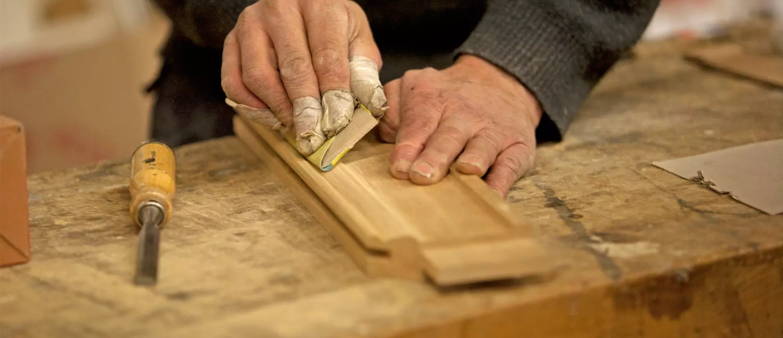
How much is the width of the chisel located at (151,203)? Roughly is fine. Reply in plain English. Something like 3 cm.
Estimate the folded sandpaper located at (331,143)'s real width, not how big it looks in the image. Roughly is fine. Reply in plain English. About 6 cm across.
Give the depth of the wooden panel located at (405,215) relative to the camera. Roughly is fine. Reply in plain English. About 68 cm.
